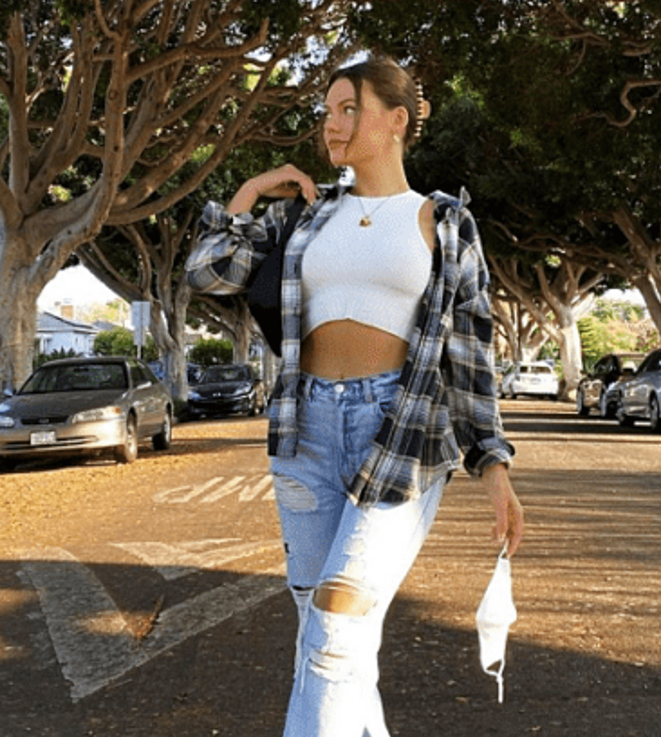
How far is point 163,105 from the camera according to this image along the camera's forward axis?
1999cm

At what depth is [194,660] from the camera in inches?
226

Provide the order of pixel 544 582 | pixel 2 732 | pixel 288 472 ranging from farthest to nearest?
pixel 544 582
pixel 2 732
pixel 288 472

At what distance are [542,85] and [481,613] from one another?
17.3 meters

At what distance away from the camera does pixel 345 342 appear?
3.13 meters

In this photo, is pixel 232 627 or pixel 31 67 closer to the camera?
pixel 232 627

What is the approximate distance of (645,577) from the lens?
7.65 metres

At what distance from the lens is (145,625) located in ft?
21.3

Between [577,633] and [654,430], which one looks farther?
[654,430]

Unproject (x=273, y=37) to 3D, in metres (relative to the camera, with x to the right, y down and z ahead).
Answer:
(-0.84, -4.92, 20.16)

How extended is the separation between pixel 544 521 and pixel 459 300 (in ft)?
23.6

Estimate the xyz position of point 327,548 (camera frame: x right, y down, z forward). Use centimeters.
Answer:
(-1, 41, 312)

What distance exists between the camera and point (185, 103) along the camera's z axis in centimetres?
2018

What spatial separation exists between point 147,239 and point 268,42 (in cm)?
2206

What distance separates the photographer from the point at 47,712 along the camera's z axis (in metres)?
5.01

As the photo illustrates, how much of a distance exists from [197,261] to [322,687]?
3.49ft

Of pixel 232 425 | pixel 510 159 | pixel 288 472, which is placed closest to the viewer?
pixel 288 472

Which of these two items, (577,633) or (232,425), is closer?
(577,633)

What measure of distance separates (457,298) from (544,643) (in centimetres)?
316

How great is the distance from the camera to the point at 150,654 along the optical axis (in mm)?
5870

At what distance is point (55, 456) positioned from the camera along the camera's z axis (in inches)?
682

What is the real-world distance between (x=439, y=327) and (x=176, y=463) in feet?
46.3

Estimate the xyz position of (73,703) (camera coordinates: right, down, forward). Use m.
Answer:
(-0.97, 1.27, 5.11)
